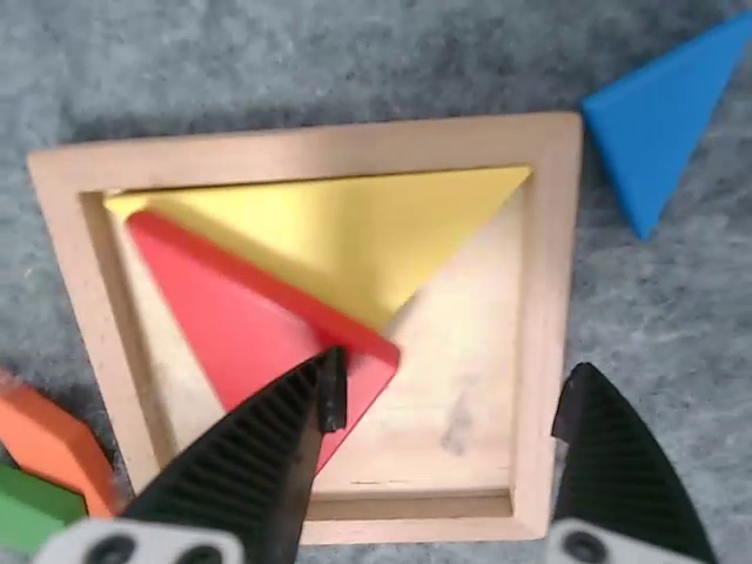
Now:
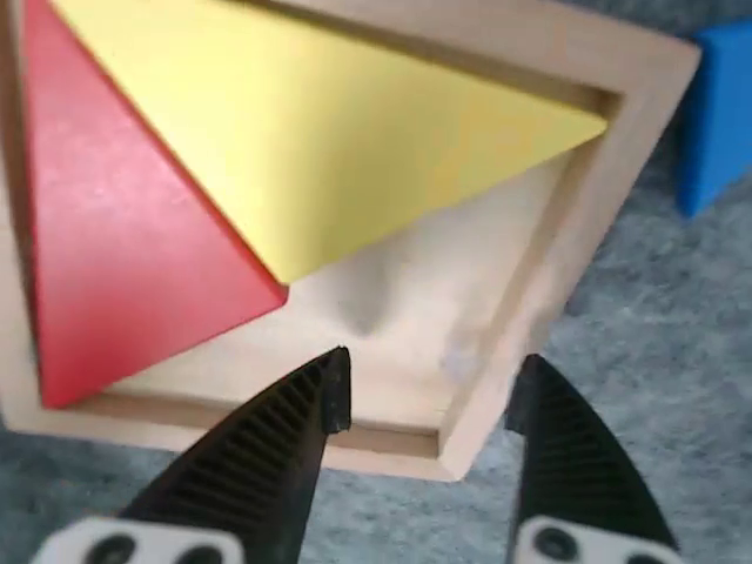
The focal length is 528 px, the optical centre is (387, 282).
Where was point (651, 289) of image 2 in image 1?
[654, 310]
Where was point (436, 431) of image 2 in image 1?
[507, 490]
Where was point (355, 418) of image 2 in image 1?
[430, 490]
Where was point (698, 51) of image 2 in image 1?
[578, 116]
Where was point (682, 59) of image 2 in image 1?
[565, 127]
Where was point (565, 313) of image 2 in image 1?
[582, 350]
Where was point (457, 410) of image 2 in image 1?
[515, 463]
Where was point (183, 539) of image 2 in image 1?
on the gripper
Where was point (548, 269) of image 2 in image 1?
[536, 314]
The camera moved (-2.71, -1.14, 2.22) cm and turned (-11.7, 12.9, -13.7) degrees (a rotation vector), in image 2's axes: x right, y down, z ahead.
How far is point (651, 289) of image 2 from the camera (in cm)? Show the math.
In image 1: (654, 310)
Lens distortion: small
With the camera's turn undone = (654, 310) rotated by (11.7, -12.9, 13.7) degrees = (518, 249)
Shift in x = 518 − 651 = -133 px
Pixels from centre = 518 − 387 = 131 px
Depth = (focal length × move right − pixels from centre × move ahead) ÷ shift = (528 × (-2.71) − 131 × 2.22) ÷ (-133) = (-1430.88 − 290.82) ÷ (-133) = -1721.7 ÷ (-133) = 12.9 cm
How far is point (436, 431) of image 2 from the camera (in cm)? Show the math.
In image 1: (507, 490)
Lens distortion: small
With the camera's turn undone = (507, 490) rotated by (11.7, -12.9, 13.7) degrees = (347, 378)
Shift in x = 347 − 436 = -89 px
Pixels from centre = 347 − 387 = -40 px
Depth = (focal length × move right − pixels from centre × move ahead) ÷ shift = (528 × (-2.71) − (-40) × 2.22) ÷ (-89) = (-1430.88 − (-88.8)) ÷ (-89) = -1342.08 ÷ (-89) = 15.1 cm
